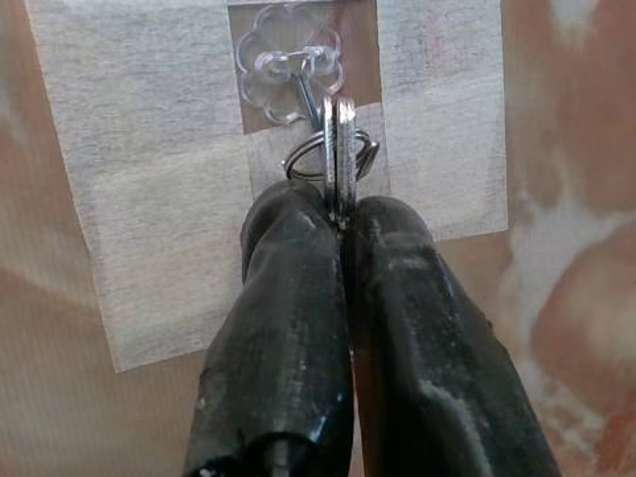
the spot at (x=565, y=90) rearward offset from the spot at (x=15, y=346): 3.9 centimeters
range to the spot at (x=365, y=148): 11.6 centimeters
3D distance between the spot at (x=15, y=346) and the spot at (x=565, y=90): 14.2 centimeters
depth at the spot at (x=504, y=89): 12.9 centimeters
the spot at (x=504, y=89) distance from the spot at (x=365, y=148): 4.1 centimeters
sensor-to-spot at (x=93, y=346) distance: 10.5 centimeters
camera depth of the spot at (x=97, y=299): 10.2 centimeters
